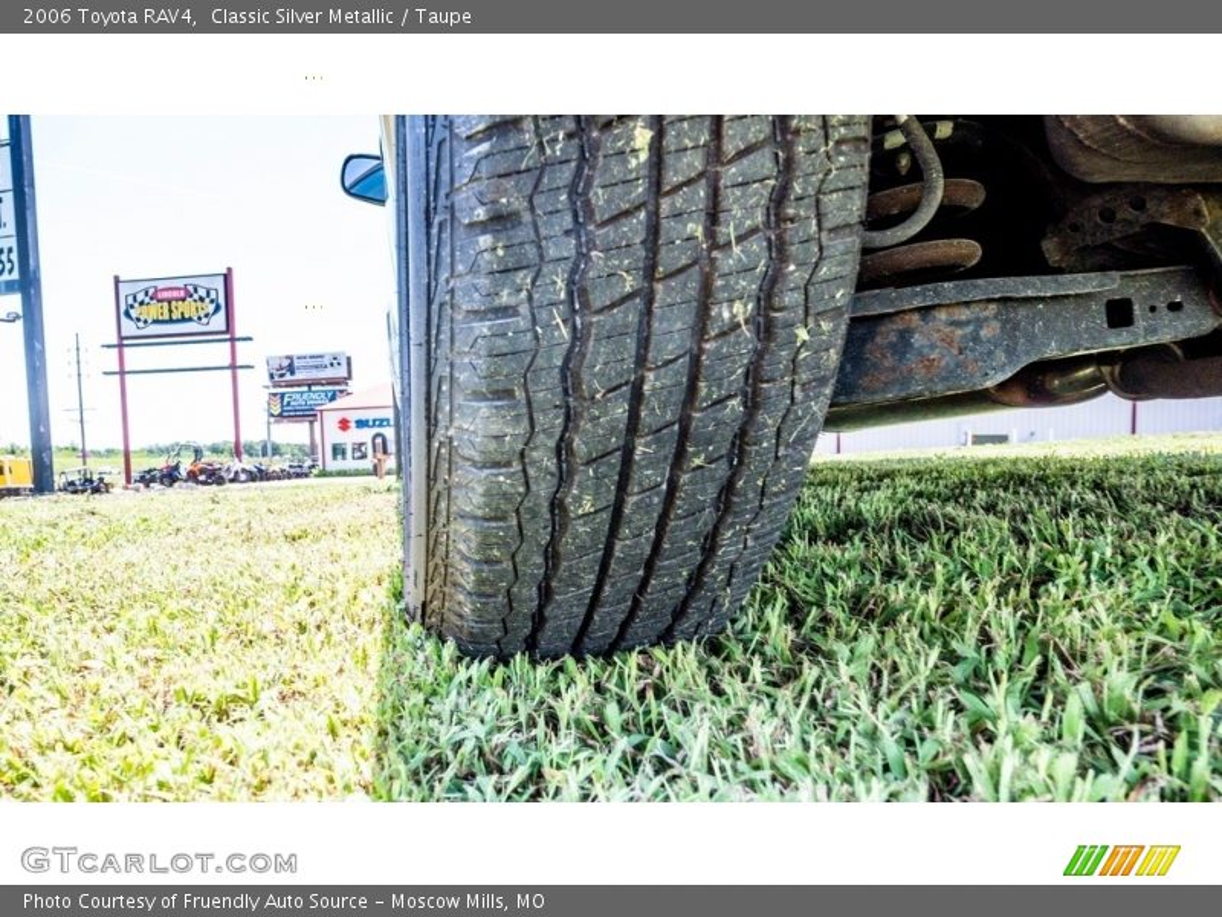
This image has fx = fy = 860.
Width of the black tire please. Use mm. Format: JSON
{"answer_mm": 254}
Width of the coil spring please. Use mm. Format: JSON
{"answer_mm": 119}
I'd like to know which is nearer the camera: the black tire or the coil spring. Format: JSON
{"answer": "black tire"}
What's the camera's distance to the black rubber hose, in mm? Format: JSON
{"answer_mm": 614}
